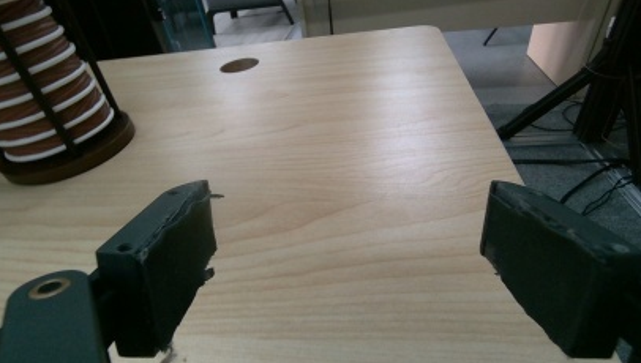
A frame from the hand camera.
I wonder if the surface at <354, 199> is further away from the camera than the cups at <46, 92>. Reply YES or NO.
=> NO
Where along the depth axis is the surface at <547, 92>, counting from the camera? A rough figure will do.
=> 158 centimetres
How far is the cups at <46, 92> to the surface at <13, 223>? A rough figure will do.
=> 9 centimetres
The surface at <537, 163> is how far from the camera? A rough figure will do.
=> 120 centimetres
